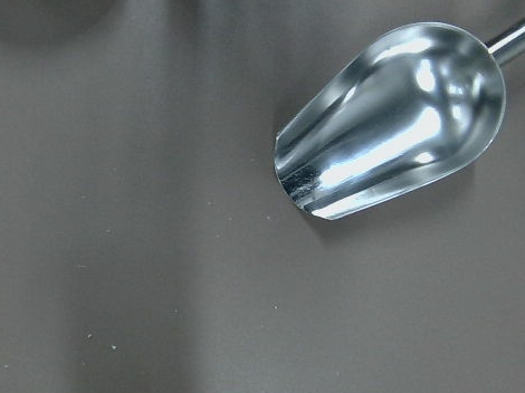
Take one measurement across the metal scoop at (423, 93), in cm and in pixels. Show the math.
True size ≈ 9.9 cm
Endpoints: (398, 28), (454, 171)
Size in the image = √((454 − 398)² + (171 − 28)²) = 154 px
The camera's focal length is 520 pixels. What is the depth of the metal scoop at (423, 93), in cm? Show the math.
Distance from the camera = focal length × true size / size in the image = 520 × 9.9 / 154 = 33.4 cm
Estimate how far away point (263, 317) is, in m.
0.362
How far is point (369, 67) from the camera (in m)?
0.336
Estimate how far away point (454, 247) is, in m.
0.357
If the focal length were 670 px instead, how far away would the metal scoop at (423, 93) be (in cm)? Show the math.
Distance from the camera = focal length × true size / size in the image = 670 × 9.9 / 154 = 43.1 cm
